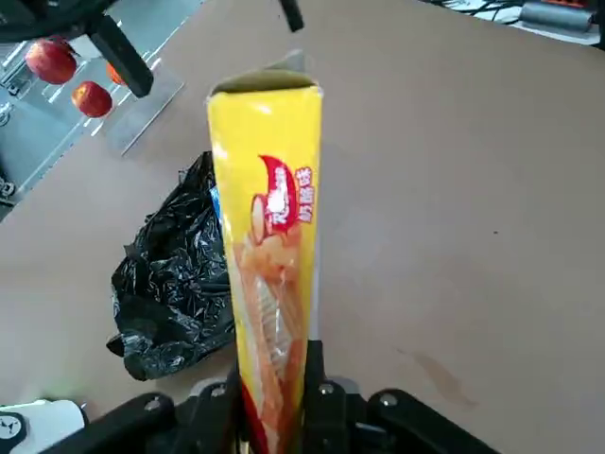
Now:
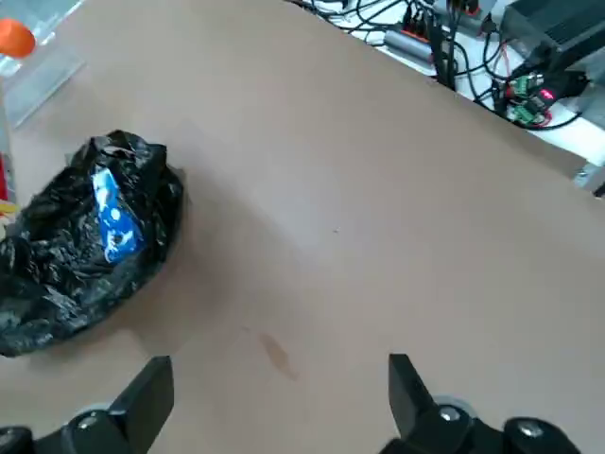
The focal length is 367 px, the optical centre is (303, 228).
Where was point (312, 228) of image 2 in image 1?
[464, 231]
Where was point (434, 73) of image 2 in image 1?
[596, 41]
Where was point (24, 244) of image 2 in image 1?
[143, 264]
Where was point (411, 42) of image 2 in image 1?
[561, 11]
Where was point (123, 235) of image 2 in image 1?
hidden
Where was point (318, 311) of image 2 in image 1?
[487, 328]
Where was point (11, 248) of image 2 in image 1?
[133, 268]
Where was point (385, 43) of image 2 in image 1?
[521, 18]
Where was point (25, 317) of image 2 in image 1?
[156, 339]
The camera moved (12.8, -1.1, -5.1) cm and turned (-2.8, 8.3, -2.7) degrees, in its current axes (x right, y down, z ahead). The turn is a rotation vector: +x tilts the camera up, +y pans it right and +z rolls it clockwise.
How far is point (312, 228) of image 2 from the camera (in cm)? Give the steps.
In image 1: (464, 231)
Lens distortion: small
Without the rotation = (464, 231) rotated by (2.8, -8.3, 2.7) degrees = (404, 219)
Shift in x = 404 - 312 = 92 px
Pixels from centre = 404 - 303 = 101 px
Depth = (focal length × move right - pixels from centre × move ahead) / shift = (367 × 12.8 - 101 × (-5.1)) / 92 = (4697.6 - (-515.1)) / 92 = 5212.7 / 92 = 56.7 cm
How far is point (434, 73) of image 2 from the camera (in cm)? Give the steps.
In image 1: (596, 41)
Lens distortion: small
Without the rotation = (596, 41) rotated by (2.8, -8.3, 2.7) degrees = (531, 50)
Shift in x = 531 - 434 = 97 px
Pixels from centre = 531 - 303 = 228 px
Depth = (focal length × move right - pixels from centre × move ahead) / shift = (367 × 12.8 - 228 × (-5.1)) / 97 = (4697.6 - (-1162.8)) / 97 = 5860.4 / 97 = 60.4 cm
